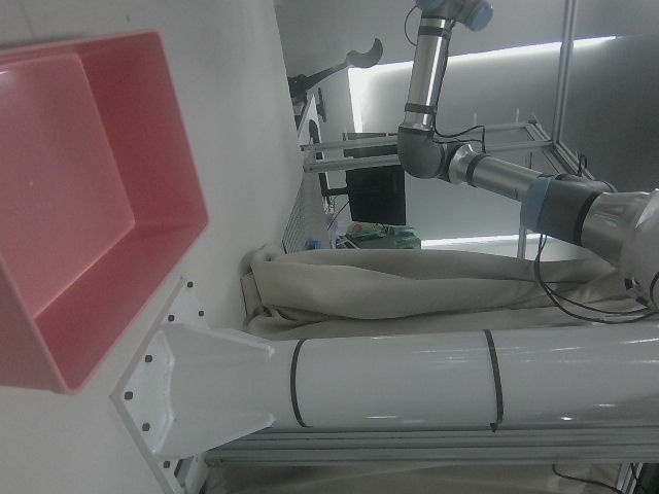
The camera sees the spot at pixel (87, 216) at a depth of 21.2 inches.
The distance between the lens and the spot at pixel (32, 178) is 18.2 inches.
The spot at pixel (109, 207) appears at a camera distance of 22.8 inches.
